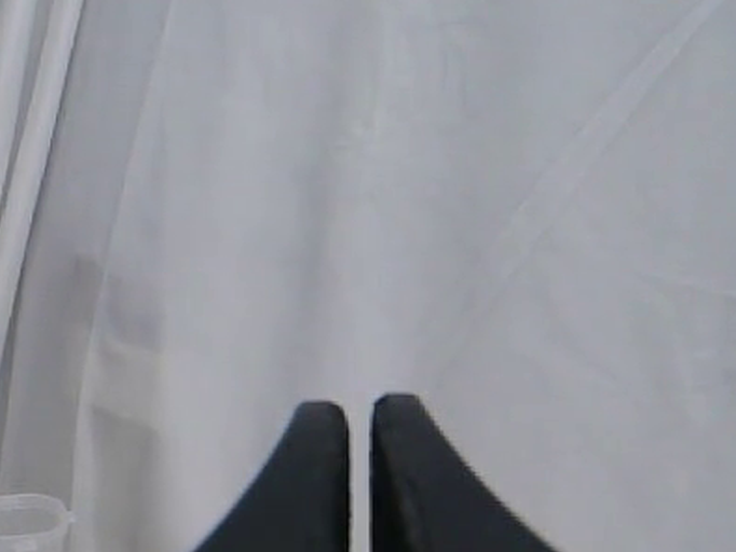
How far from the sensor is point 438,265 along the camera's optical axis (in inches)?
30.14

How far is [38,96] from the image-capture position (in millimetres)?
843

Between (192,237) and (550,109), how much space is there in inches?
13.25

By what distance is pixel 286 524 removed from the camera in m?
0.084

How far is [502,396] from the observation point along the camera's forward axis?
0.748 metres

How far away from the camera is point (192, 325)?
84.2cm

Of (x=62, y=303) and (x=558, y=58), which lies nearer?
(x=558, y=58)

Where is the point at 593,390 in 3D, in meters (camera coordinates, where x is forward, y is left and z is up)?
(0.718, -0.172, -0.088)

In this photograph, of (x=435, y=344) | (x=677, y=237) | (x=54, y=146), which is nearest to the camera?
(x=677, y=237)

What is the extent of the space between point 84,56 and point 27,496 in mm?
405

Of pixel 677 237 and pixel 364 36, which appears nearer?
pixel 677 237

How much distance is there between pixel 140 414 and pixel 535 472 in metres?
0.371

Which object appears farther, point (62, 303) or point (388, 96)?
point (62, 303)

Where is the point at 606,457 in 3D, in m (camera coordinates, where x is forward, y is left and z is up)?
(0.716, -0.181, -0.138)

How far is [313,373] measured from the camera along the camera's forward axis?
2.662 feet

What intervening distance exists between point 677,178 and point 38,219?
59.2 cm

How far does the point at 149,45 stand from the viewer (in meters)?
0.846

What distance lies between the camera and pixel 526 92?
0.733m

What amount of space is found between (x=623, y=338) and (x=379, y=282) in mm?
203

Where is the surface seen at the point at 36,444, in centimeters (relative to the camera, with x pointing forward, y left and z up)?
(93.7, 34.1, -17.3)

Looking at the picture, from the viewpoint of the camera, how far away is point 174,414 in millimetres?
849

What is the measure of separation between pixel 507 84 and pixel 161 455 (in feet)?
1.509

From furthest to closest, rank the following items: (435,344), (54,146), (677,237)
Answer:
1. (54,146)
2. (435,344)
3. (677,237)
